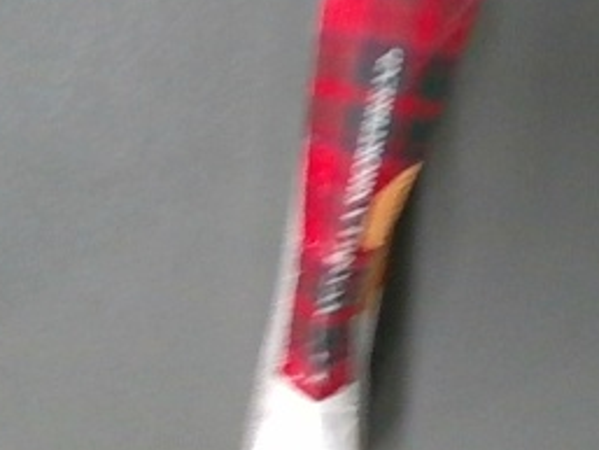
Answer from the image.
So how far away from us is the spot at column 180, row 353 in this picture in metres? 0.379 m
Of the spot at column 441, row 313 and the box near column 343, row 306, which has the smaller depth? the box near column 343, row 306
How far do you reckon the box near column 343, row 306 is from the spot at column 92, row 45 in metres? 0.141 m
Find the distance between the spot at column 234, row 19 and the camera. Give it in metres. 0.337 m
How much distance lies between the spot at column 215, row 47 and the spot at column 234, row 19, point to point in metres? 0.013 m
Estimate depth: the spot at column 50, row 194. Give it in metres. 0.358 m
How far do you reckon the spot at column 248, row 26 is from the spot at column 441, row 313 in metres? 0.140 m
